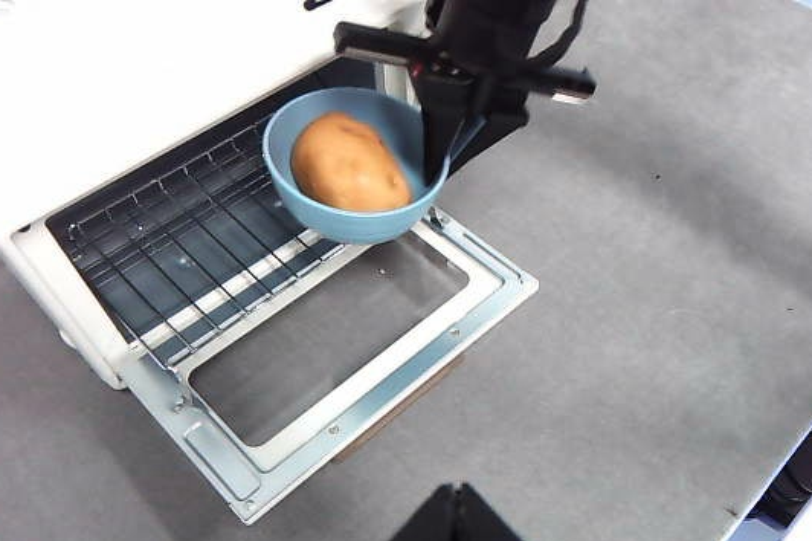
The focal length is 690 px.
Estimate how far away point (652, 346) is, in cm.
59.2
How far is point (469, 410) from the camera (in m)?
0.56
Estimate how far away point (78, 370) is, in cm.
56.6
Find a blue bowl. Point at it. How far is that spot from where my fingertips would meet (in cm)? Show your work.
Where the fingertips would meet: at (459, 534), depth ≈ 12.3 cm
Blue bowl: at (354, 226), depth ≈ 47.8 cm
Ahead = object depth − fingertip depth = 47.8 − 12.3 = 35.5 cm
Right of the fingertips ≈ -7.0 cm
Down from the fingertips ≈ -12.7 cm
Distance = √(ahead² + right² + down²) = √(35.5² + (-7.0)² + (-12.7)²) = 38.3 cm
